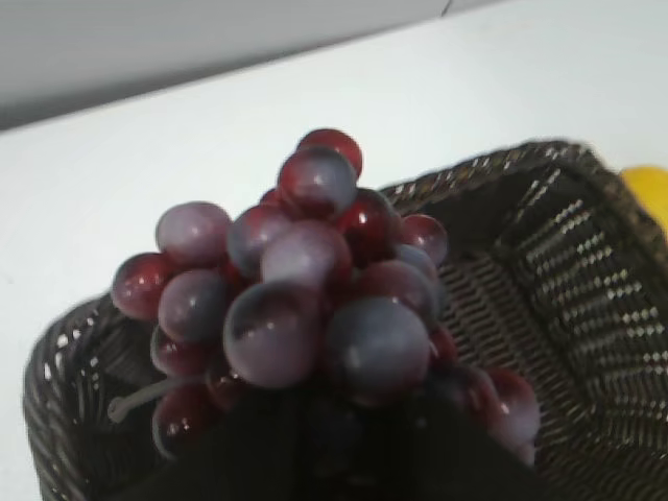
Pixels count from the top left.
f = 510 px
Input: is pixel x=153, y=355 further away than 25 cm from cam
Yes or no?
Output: No.
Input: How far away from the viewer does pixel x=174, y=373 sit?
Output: Depth: 0.114 m.
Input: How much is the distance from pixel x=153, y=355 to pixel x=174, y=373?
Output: Straight line: 0.010 m.
